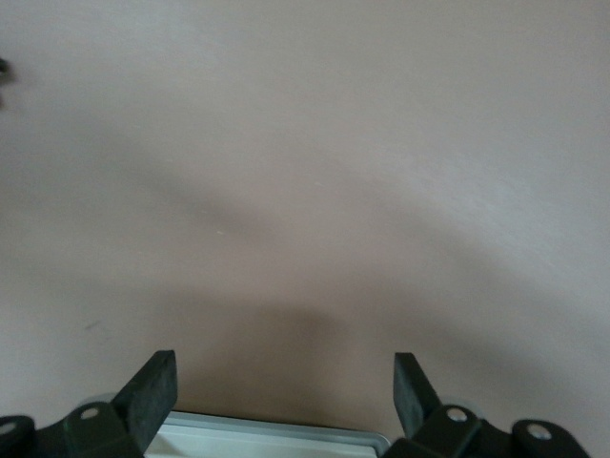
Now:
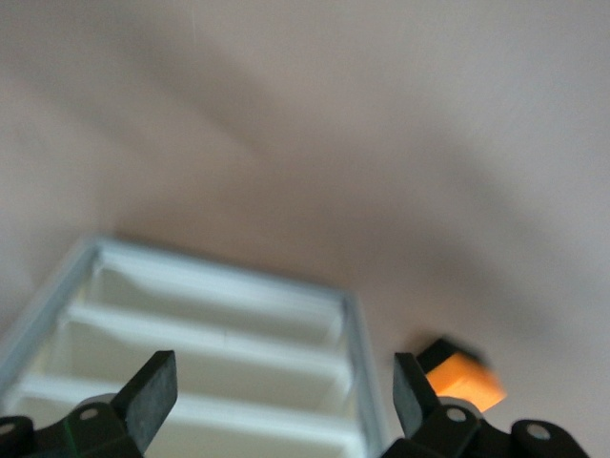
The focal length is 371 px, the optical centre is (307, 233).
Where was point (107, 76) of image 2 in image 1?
[161, 275]
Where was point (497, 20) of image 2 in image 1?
[442, 192]
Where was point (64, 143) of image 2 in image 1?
[125, 330]
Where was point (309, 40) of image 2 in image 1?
[307, 227]
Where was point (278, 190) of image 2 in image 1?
[301, 344]
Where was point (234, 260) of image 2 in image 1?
[270, 415]
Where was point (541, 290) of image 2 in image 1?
[576, 406]
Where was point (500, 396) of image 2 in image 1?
out of view
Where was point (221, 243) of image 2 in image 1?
[256, 400]
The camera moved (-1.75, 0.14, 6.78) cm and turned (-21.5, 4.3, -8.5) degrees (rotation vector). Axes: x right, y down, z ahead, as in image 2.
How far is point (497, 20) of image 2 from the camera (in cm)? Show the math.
Match in image 1: (442, 192)
Lens distortion: small
With the camera's turn undone = (442, 192) rotated by (21.5, -4.3, 8.5) degrees = (440, 63)
Parallax in x = 440 - 497 = -57 px
Pixels from centre = 440 - 307 = 133 px
Depth = (focal length · move right - pixels from centre · move ahead) / parallax = (371 · (-1.75) - 133 · 6.78) / (-57) = (-649.25 - 901.74) / (-57) = -1550.99 / (-57) = 27.2 cm
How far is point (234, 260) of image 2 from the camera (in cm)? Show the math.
Match in image 1: (270, 415)
Lens distortion: small
With the camera's turn undone = (270, 415) rotated by (21.5, -4.3, 8.5) degrees = (232, 256)
Parallax in y = 256 - 260 = -4 px, too small to triangulate
Estimated depth ≈ 39.0 cm
